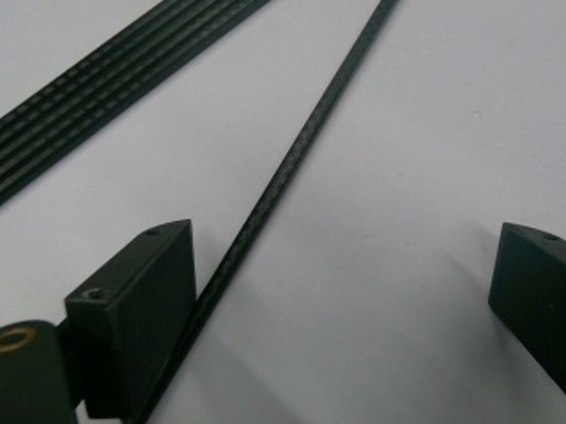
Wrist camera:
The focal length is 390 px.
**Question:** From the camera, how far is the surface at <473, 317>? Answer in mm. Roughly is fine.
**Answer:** The surface at <473, 317> sits 102 mm from the camera.

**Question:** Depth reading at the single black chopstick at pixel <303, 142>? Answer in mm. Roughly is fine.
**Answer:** In camera coordinates, the single black chopstick at pixel <303, 142> has a depth of 126 mm.

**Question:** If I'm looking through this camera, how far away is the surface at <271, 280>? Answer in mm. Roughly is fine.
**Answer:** The range from the camera to the surface at <271, 280> is 110 mm.

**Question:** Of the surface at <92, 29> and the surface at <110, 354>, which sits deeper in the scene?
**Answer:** Ranking the surface at <92, 29> and the surface at <110, 354> by depth, the farther comes out as the surface at <92, 29>.

